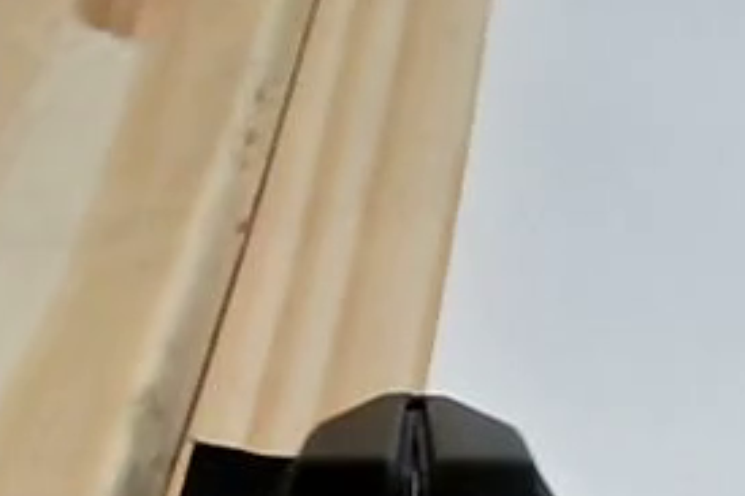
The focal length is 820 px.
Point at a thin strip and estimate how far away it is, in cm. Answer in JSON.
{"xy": [386, 77], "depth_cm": 13.1}
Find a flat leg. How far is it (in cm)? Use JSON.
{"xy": [9, 323], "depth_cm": 9.1}
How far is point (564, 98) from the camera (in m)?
0.145
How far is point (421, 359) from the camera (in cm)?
11.2
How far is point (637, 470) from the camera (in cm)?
11.9
